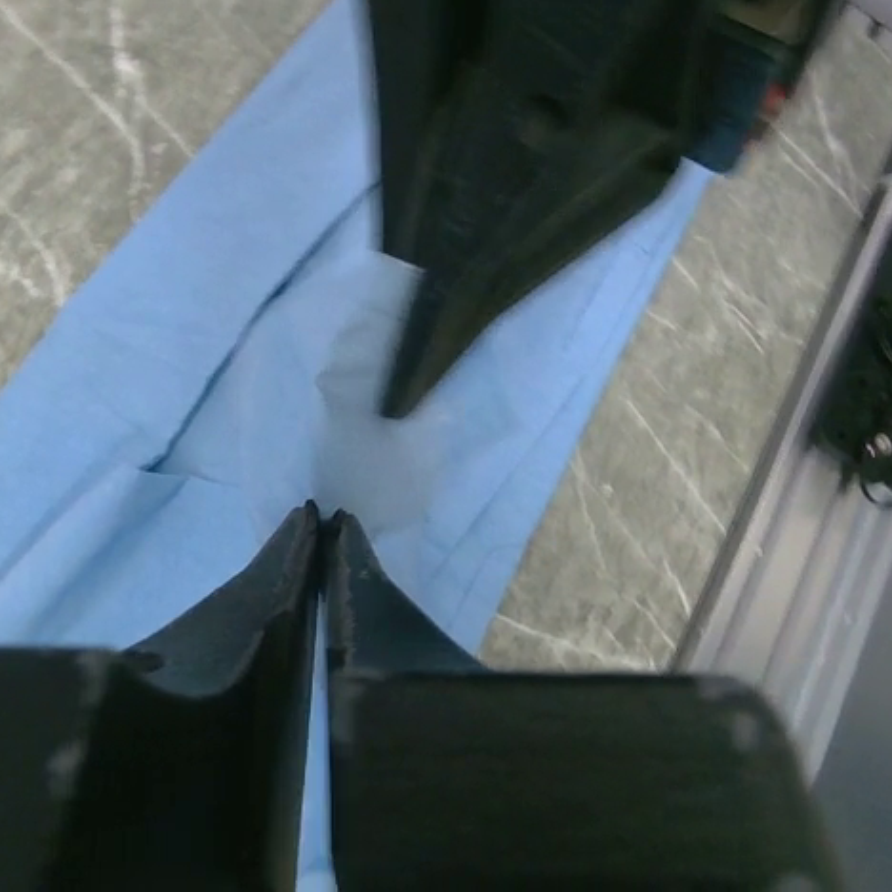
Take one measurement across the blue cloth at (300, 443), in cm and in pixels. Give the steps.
Actual size ≈ 26.9 cm
Edges: (94, 274), (496, 604)
Apparent size = √((496 - 94)² + (604 - 274)²) = 520 px
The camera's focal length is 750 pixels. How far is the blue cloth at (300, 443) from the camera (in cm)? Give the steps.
Distance from the camera = focal length × actual size / apparent size = 750 × 26.9 / 520 = 38.8 cm
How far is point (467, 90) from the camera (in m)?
0.112
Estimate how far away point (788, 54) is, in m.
0.115
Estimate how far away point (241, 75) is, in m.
0.435
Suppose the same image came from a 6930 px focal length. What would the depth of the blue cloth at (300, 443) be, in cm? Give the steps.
Distance from the camera = focal length × actual size / apparent size = 6930 × 26.9 / 520 = 358.5 cm
